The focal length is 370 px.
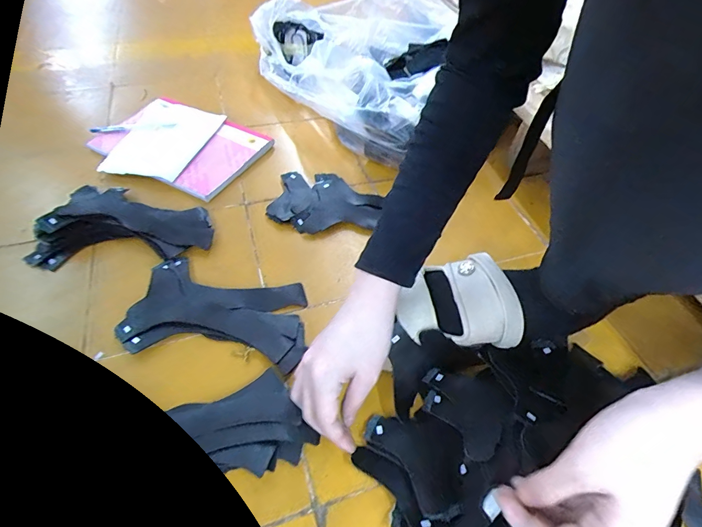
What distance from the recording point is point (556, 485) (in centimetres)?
23.3

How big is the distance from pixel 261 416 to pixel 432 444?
169 millimetres

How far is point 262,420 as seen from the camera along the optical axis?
35.4cm

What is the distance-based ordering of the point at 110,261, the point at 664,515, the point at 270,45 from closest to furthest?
the point at 664,515 < the point at 110,261 < the point at 270,45

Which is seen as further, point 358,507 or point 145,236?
point 145,236

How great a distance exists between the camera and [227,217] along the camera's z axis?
0.53 m

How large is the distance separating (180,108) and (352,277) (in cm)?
47.9

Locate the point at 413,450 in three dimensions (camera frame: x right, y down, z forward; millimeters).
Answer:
(61, 181, 361)

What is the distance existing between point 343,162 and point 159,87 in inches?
17.00

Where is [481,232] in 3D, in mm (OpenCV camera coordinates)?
(193, -45, 549)

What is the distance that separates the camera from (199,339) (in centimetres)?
41.9

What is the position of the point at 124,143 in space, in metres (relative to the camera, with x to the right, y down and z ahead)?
(-0.372, -0.197, 0.612)

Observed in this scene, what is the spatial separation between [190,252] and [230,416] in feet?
0.74

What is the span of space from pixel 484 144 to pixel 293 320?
27.6 cm

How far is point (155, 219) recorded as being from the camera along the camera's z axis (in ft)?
1.63

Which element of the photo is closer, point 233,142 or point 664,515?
point 664,515

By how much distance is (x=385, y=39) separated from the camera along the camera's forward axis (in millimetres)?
718

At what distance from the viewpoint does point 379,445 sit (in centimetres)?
36.3

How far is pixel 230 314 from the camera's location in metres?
0.43

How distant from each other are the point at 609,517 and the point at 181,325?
0.41 metres

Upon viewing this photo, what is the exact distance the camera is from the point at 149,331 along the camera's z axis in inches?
16.21

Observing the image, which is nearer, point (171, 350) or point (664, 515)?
point (664, 515)

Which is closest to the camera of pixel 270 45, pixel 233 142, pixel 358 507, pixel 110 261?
pixel 358 507
